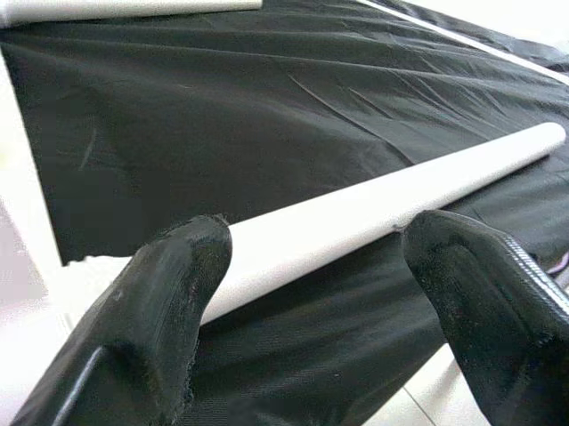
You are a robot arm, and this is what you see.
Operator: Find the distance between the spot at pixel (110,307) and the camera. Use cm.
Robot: around 6.1cm
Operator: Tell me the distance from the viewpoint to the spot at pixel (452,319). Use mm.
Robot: around 79mm
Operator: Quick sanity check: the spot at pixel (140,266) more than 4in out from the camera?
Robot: no
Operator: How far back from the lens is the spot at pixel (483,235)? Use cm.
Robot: around 7.3cm
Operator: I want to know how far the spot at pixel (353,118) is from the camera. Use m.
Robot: around 0.407m
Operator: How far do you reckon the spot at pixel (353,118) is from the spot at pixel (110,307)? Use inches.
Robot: around 15.1in
